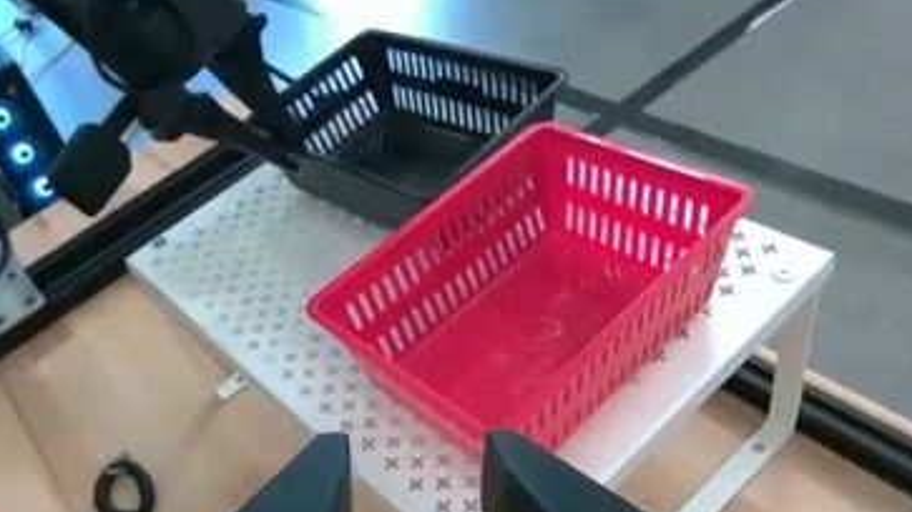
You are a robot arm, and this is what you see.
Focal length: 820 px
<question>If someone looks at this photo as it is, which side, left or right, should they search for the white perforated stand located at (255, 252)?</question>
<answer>Left.</answer>
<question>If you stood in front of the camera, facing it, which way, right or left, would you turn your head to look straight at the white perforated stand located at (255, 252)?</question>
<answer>Right.</answer>
